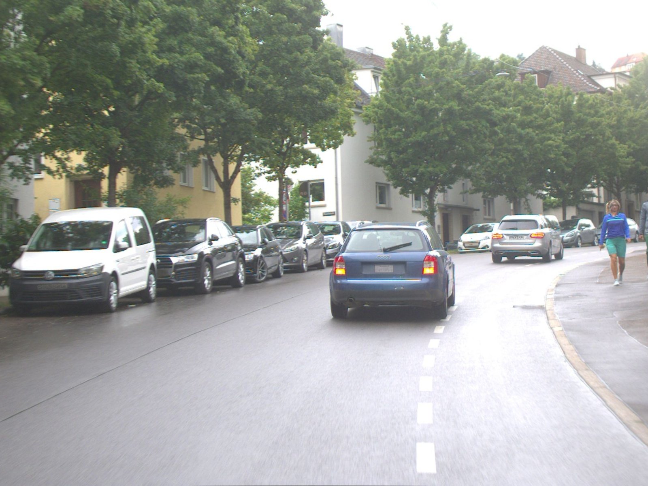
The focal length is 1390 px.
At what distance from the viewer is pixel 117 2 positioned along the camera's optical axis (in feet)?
79.6

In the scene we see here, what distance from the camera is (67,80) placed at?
2794 centimetres

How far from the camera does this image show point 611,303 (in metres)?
21.9

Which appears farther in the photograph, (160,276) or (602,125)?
(602,125)

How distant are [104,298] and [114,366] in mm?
9173

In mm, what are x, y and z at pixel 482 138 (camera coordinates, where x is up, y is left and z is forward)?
(4816, -7335, 64254)

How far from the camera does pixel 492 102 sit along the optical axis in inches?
2497

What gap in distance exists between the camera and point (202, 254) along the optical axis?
28.4 meters

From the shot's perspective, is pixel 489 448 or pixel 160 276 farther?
pixel 160 276

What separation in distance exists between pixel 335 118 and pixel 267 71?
3.06m

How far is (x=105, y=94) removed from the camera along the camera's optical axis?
1151 inches

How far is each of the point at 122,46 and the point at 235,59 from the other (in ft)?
26.0

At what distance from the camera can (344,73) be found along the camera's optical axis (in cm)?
4159

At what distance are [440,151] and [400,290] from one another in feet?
154

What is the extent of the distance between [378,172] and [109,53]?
140 ft

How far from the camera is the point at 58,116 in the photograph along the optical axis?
2805 centimetres

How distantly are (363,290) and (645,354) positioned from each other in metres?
5.16

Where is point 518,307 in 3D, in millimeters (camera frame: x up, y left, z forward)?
(-1035, -3158, 22556)

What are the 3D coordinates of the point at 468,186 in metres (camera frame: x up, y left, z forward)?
(3.04, -7.91, 76.09)

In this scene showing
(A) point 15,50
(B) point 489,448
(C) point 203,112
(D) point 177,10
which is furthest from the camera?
(C) point 203,112

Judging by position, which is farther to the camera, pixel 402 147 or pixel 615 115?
pixel 615 115

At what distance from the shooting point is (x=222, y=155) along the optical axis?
139 feet

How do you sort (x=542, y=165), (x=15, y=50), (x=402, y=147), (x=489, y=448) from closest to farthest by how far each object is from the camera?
(x=489, y=448)
(x=15, y=50)
(x=402, y=147)
(x=542, y=165)
